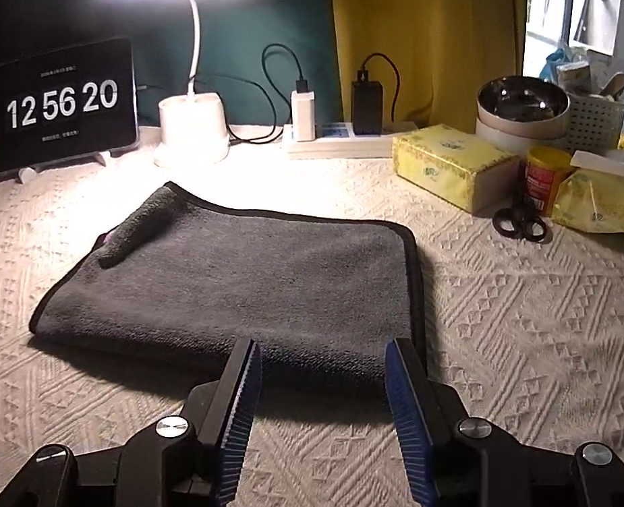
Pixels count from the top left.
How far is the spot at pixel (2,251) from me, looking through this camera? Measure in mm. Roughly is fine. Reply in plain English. Measured from the camera, the spot at pixel (2,251) is 374 mm away.
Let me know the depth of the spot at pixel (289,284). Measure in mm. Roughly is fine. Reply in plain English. From the viewpoint of this photo, the spot at pixel (289,284) is 320 mm away.
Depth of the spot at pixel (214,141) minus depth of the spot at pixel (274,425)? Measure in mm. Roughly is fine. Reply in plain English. Behind the spot at pixel (274,425), at a greater camera distance, sits the spot at pixel (214,141), by 325 mm.
